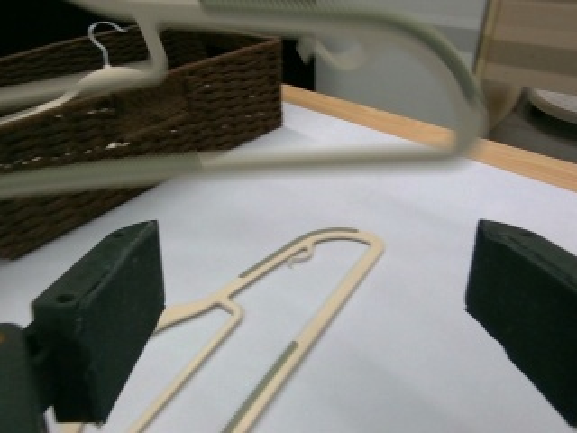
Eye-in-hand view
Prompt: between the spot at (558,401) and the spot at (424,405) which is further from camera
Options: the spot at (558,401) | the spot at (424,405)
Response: the spot at (424,405)

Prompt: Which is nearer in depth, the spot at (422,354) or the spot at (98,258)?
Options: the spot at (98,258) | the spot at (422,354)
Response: the spot at (98,258)

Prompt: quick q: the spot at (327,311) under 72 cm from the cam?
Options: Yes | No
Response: Yes

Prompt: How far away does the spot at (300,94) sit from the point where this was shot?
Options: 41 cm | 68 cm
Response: 68 cm

